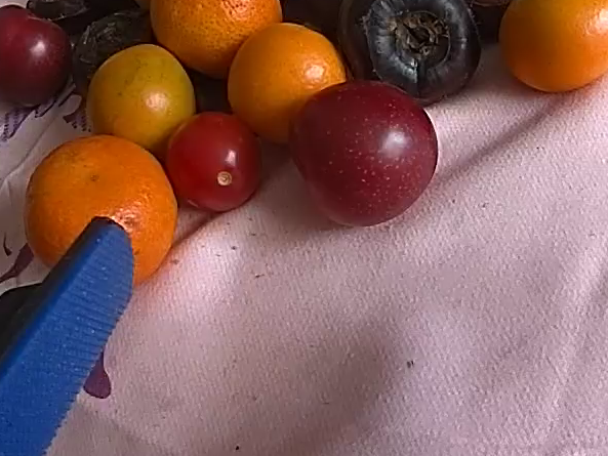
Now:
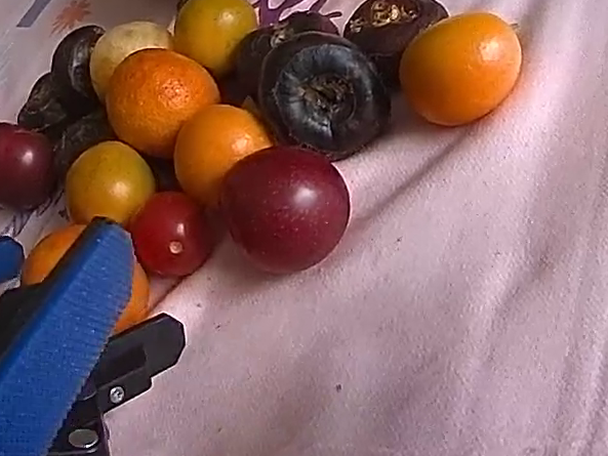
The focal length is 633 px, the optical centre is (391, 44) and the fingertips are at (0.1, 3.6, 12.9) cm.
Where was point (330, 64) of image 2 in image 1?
[430, 1]
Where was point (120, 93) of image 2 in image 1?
out of view
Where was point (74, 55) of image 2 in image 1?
out of view
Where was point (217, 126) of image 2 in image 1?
[290, 47]
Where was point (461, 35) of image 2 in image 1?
out of view
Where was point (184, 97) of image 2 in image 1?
[249, 9]
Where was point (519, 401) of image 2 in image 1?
out of view
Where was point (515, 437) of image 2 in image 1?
out of view
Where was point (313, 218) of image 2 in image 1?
[405, 168]
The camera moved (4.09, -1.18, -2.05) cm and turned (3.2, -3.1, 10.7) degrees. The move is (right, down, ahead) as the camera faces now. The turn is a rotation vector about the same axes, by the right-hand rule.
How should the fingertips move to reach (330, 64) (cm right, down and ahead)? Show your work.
In image 1: (430, 1)
Lens distortion: small
Corrected for the turn = (430, 1) rotated by (-3.2, 3.1, -10.7) degrees = (459, 26)
Disparity in x = 459 - 330 = 129 px
Pixels from centre = 459 - 391 = 68 px
Depth = (focal length * move right - pixels from centre * move ahead) / disparity = (633 * 4.09 - 68 * (-2.05)) / 129 = (2588.97 - (-139.4)) / 129 = 2728.37 / 129 = 21.2 cm
Right of the camera = (x - centre x) * depth / focal length = (330 - 391) * 21.2 / 633 = -2.0 cm
Down from the camera = (y - centre y) * depth / focal length = (64 - 44) * 21.2 / 633 = 0.7 cm
Offset = (right, down, depth) - fingertips = (-2.0, 0.7, 21.2) - (0.1, 3.6, 12.9) = (-2.1, -2.9, 8.3) cm
If I closed now, would that point be between the fingertips? no
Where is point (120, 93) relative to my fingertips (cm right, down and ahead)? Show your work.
In image 1: out of view, so can't triangulate
Estimated depth ≈ 22.3 cm
Right of the camera ≈ -10.2 cm
Down from the camera ≈ 1.9 cm
Offset = (right, down, depth) - fingertips = (-10.2, 1.9, 22.3) - (0.1, 3.6, 12.9) = (-10.3, -1.7, 9.4) cm
If I closed now, would that point be between the fingertips? no
